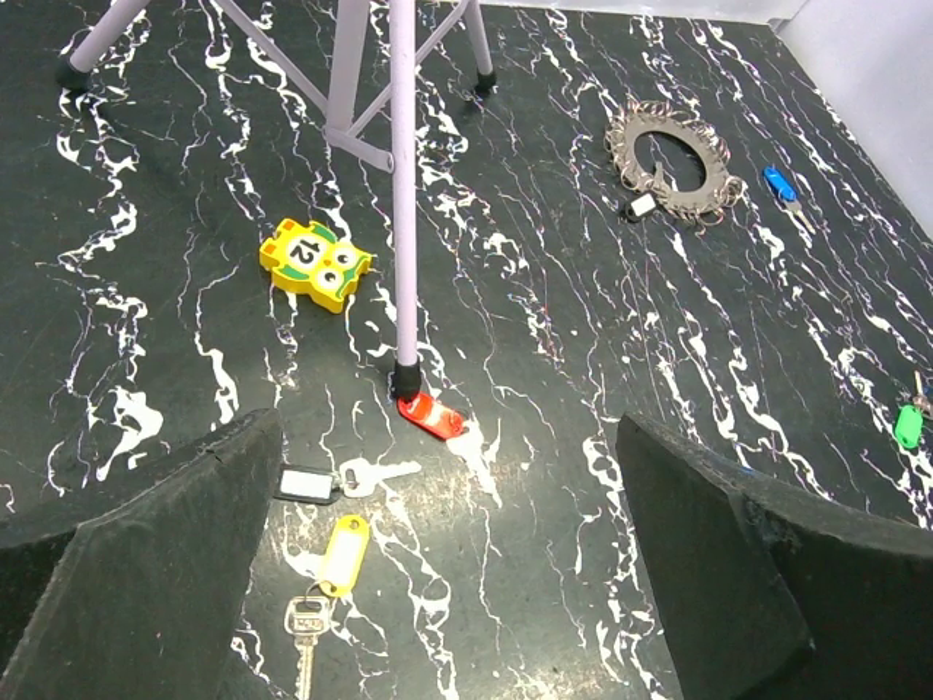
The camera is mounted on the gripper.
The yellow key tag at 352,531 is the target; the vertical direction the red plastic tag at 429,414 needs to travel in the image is down.
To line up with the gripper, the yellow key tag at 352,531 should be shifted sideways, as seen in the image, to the right.
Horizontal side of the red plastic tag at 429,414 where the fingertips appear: right
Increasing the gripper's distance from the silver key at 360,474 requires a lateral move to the right.
